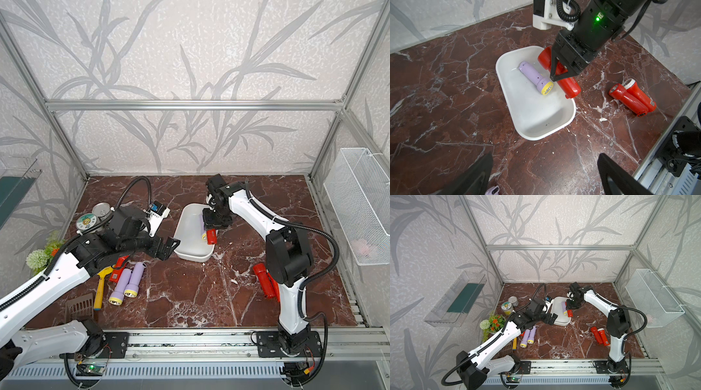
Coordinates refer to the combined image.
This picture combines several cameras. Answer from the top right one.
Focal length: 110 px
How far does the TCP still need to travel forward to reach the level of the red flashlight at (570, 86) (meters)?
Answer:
0.168
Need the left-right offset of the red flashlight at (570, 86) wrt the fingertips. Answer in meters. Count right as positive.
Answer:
0.057
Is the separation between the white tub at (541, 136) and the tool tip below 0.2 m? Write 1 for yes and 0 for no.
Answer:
1
